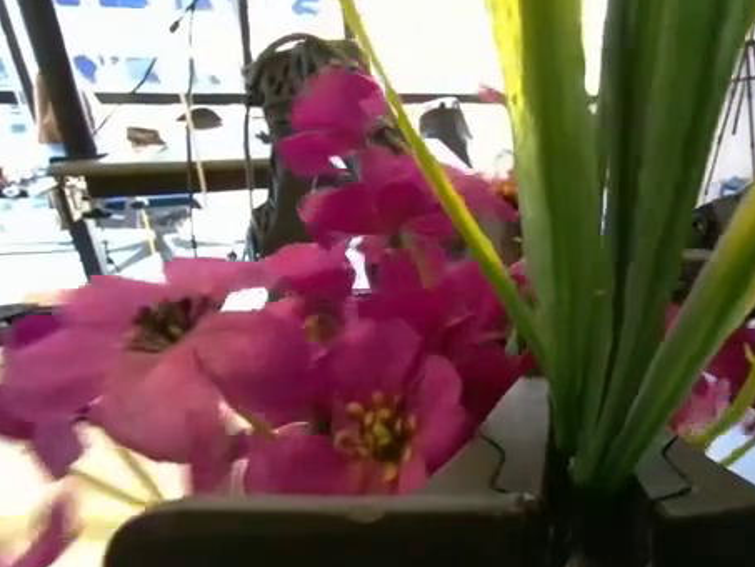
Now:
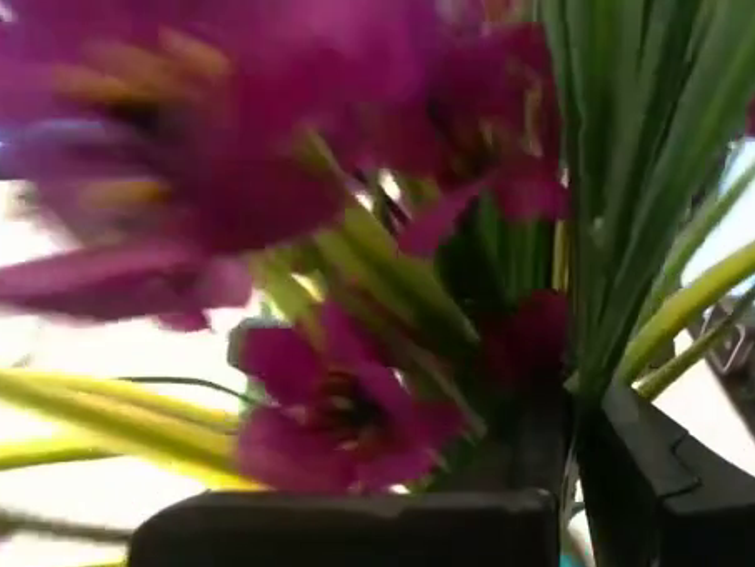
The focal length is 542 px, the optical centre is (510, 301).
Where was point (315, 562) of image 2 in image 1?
on the gripper
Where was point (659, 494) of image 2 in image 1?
on the gripper
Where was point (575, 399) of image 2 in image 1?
on the gripper
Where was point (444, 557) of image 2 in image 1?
on the gripper
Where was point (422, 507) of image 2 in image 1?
on the gripper
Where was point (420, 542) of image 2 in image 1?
on the gripper
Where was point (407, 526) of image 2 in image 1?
on the gripper
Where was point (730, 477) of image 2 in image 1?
on the gripper
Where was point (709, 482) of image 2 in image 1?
on the gripper
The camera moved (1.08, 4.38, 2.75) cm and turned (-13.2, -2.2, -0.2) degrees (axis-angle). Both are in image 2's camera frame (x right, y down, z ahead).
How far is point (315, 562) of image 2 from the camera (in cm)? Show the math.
Match in image 1: it moves with the camera, so can't triangulate
Depth ≈ 3.6 cm
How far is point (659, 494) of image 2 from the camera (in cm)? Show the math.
Match in image 1: it moves with the camera, so can't triangulate
Depth ≈ 6.0 cm
